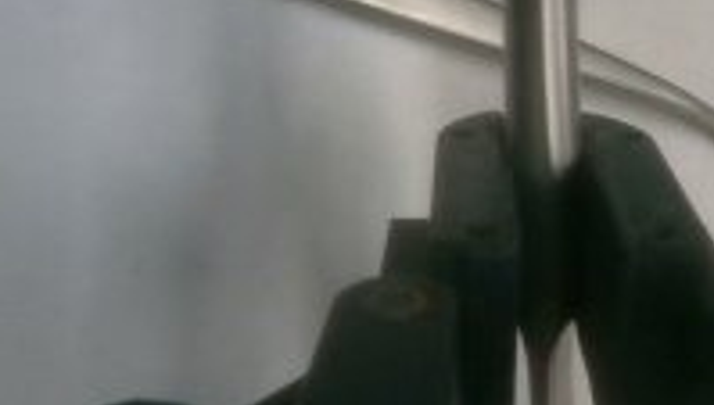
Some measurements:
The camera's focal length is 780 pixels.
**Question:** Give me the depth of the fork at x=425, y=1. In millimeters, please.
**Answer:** 137

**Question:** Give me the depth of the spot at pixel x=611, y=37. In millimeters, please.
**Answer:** 159

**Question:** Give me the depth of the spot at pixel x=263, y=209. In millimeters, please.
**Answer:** 121

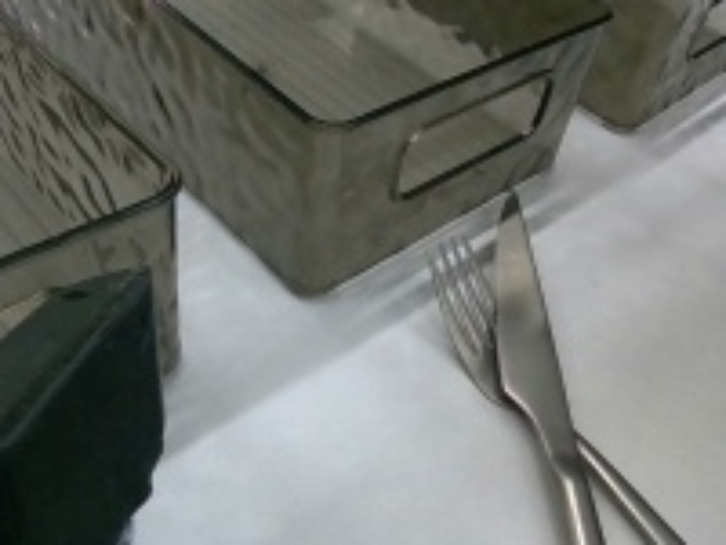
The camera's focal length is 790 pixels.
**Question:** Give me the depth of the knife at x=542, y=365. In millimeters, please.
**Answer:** 262

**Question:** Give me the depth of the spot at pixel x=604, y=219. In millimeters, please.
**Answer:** 336

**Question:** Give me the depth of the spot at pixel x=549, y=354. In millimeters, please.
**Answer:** 265

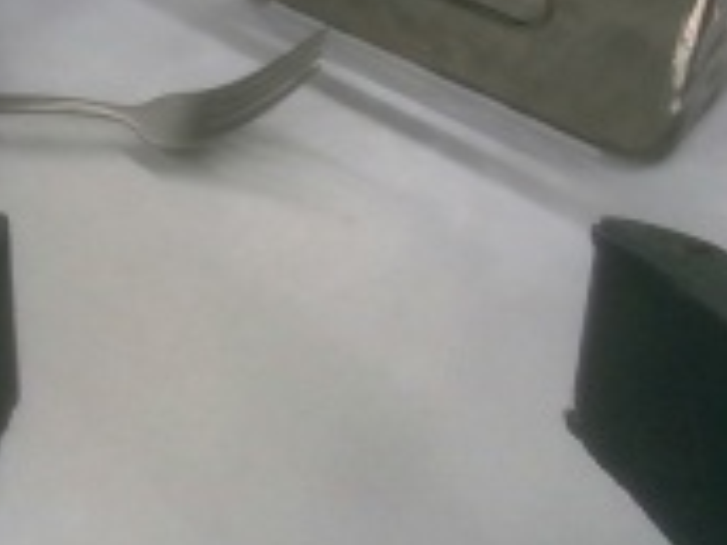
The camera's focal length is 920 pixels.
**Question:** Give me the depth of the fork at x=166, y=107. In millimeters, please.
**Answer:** 261

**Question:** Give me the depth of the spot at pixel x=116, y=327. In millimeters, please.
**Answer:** 226

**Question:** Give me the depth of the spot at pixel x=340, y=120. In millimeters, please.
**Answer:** 269

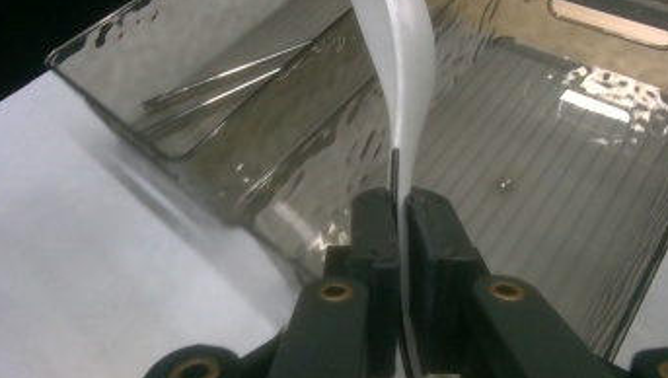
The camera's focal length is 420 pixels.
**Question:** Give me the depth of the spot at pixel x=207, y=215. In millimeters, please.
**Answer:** 288

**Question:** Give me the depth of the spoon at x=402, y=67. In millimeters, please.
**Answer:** 102

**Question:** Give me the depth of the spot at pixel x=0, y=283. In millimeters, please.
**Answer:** 286

